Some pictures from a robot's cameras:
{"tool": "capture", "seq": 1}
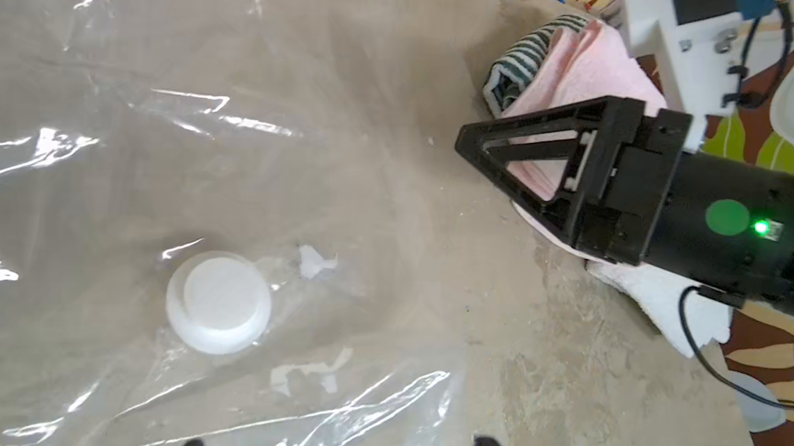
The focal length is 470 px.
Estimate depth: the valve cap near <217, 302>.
24.2 cm
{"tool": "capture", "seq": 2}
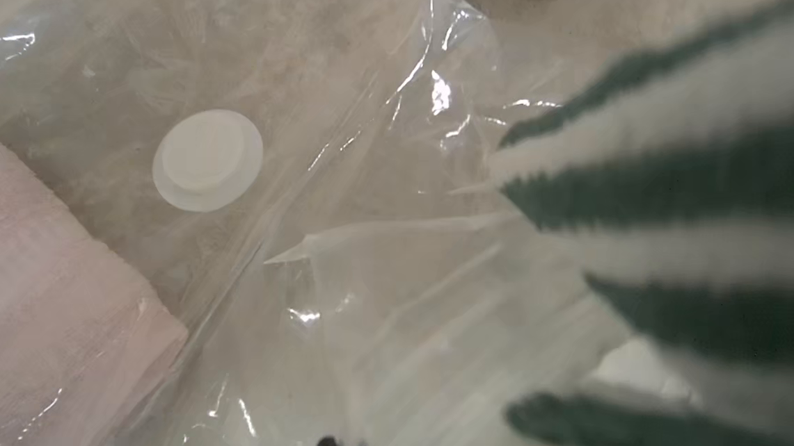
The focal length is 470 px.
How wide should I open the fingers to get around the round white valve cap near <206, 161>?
6.4 cm
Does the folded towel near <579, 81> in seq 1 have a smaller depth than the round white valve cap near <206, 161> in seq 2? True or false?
false
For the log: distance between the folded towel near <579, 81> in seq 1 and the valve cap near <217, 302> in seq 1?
39.3 cm
